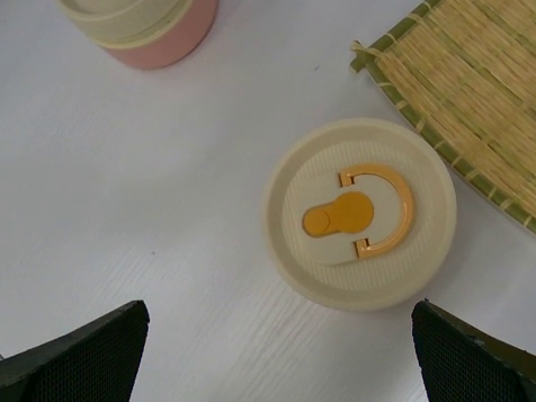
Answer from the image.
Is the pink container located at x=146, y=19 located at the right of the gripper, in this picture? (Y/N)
N
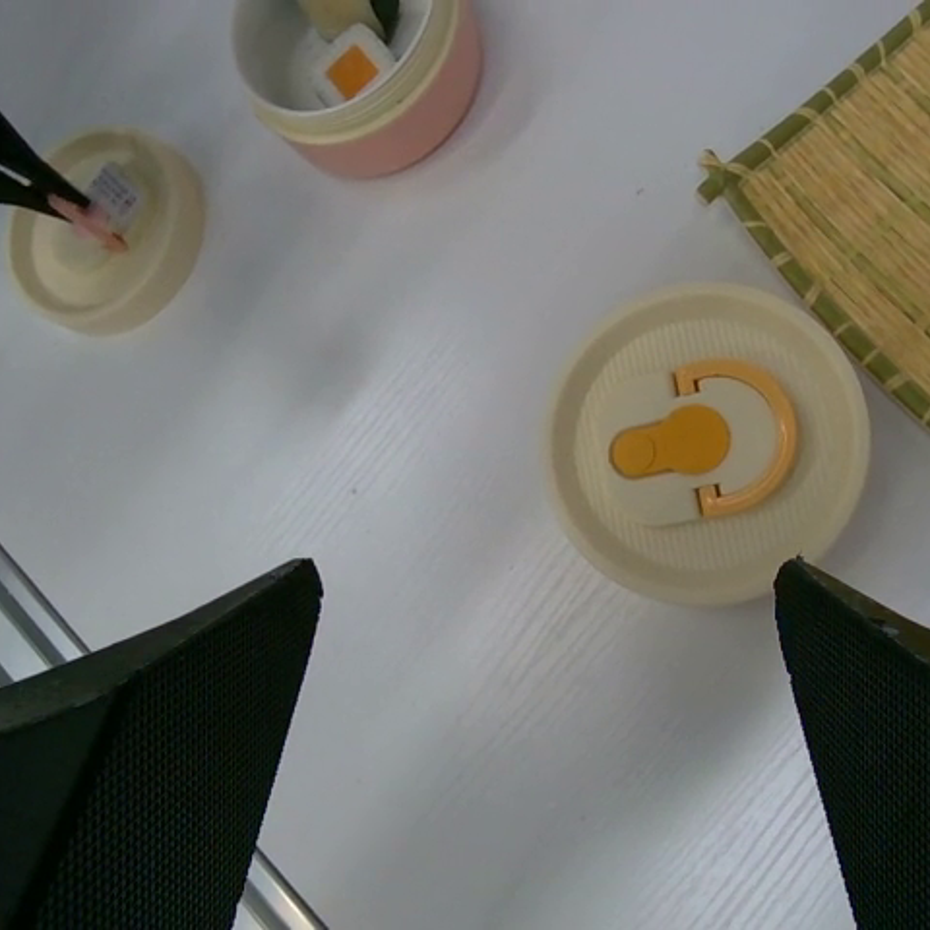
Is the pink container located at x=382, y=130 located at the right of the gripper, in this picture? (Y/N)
N
